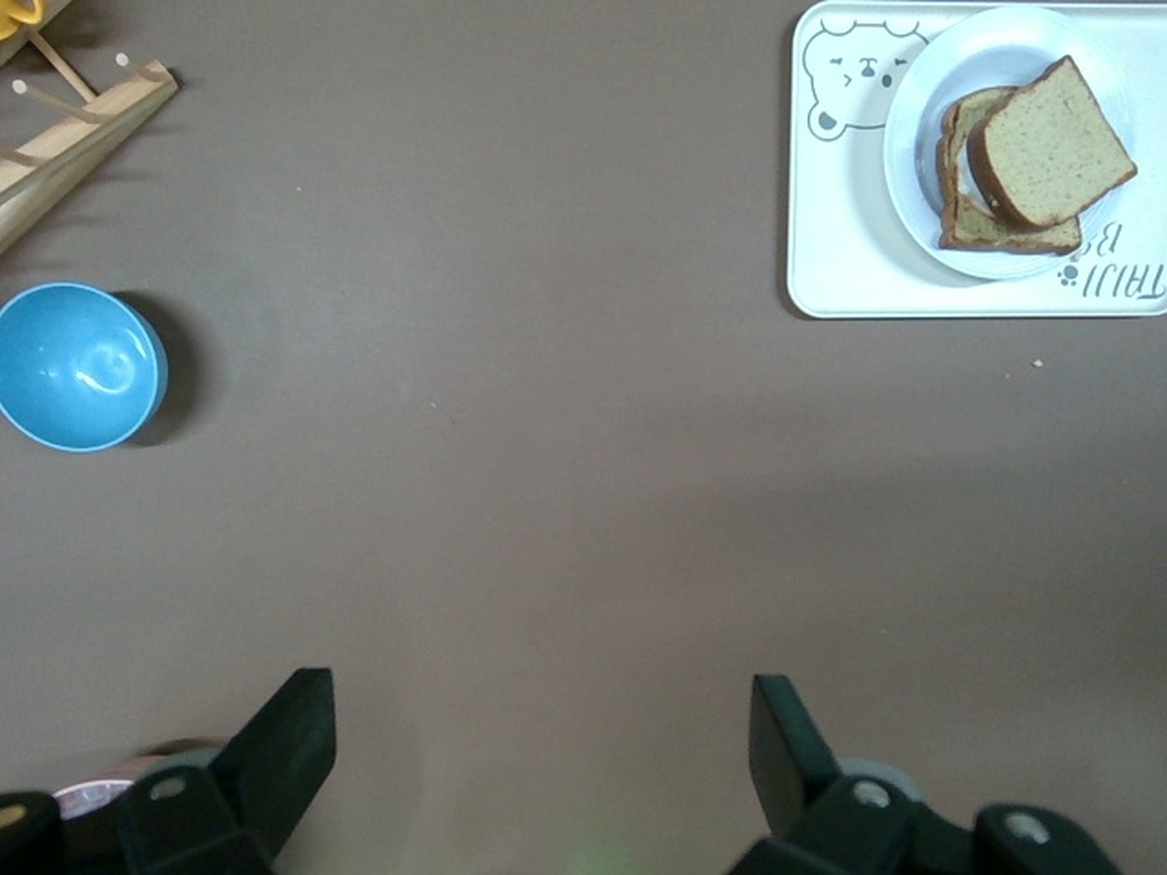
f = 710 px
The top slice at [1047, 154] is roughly 11.9cm across.
